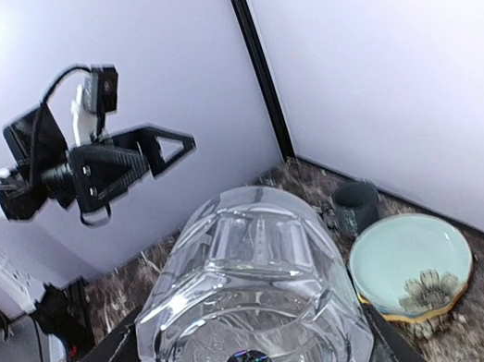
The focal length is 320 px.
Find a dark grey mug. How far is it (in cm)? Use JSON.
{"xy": [365, 192], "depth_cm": 61.0}
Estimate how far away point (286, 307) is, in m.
0.073
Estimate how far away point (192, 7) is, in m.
0.730
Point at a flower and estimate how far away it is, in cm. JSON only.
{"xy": [430, 292], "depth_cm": 38.6}
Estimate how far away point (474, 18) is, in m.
0.350
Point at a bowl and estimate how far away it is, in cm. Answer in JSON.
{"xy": [412, 259], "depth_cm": 44.9}
